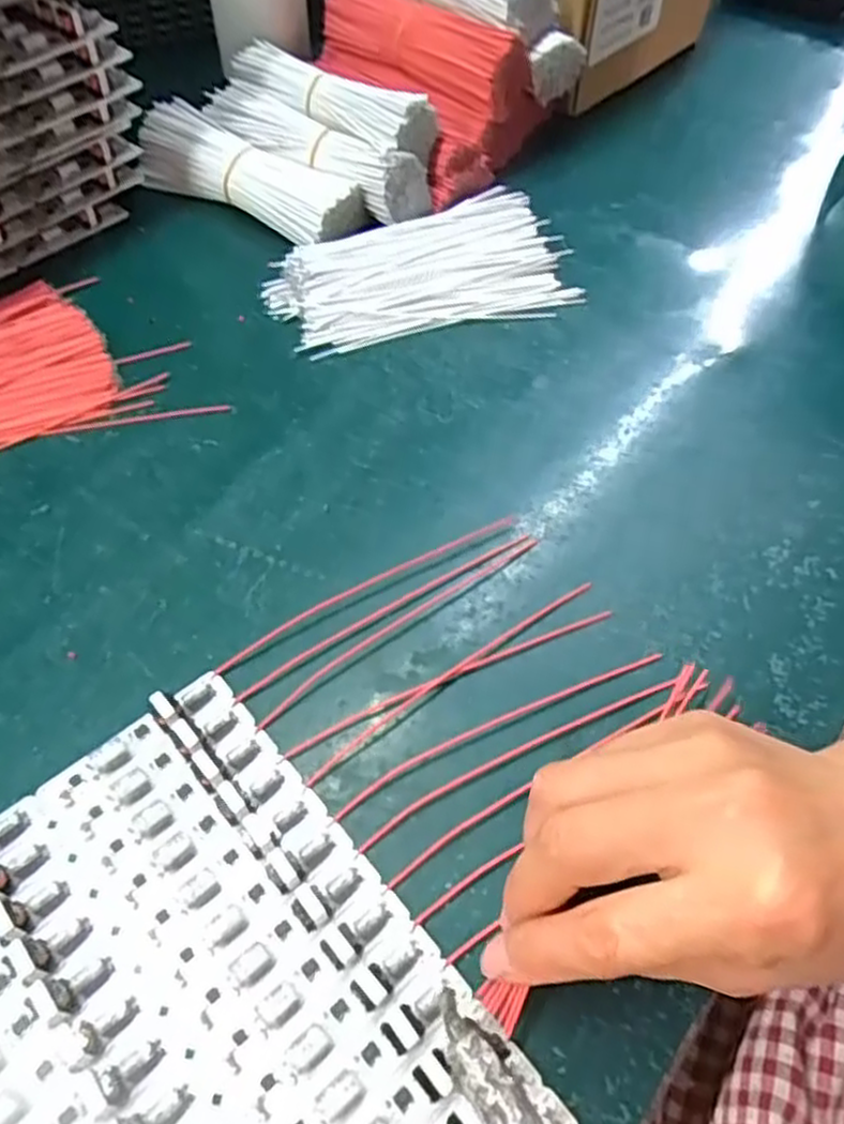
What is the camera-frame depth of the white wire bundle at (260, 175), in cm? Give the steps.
Opposite edges: (139, 128), (351, 234)
Physical size across the view ~ 14.2 cm
Size in pixels = sqrt((351 - 139)**2 + (234 - 128)**2) = 237 px
Focal length ~ 790 px
Distance from the camera = focal length * physical size / size in pixels = 790 * 14.2 / 237 = 47.3 cm
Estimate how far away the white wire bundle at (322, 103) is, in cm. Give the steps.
Opposite edges: (232, 58), (437, 136)
Physical size across the view ~ 13.2 cm
Size in pixels = sqrt((437 - 232)**2 + (136 - 58)**2) = 219 px
Distance from the camera = focal length * physical size / size in pixels = 790 * 13.2 / 219 = 47.6 cm
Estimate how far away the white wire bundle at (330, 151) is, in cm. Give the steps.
Opposite edges: (217, 88), (429, 213)
Physical size across the view ~ 14.8 cm
Size in pixels = sqrt((429 - 217)**2 + (213 - 88)**2) = 246 px
Distance from the camera = focal length * physical size / size in pixels = 790 * 14.8 / 246 = 47.5 cm
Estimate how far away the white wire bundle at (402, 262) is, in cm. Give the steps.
Opposite edges: (282, 321), (558, 237)
Physical size across the view ~ 16.1 cm
Size in pixels = sqrt((558 - 282)**2 + (321 - 237)**2) = 288 px
Distance from the camera = focal length * physical size / size in pixels = 790 * 16.1 / 288 = 44.2 cm
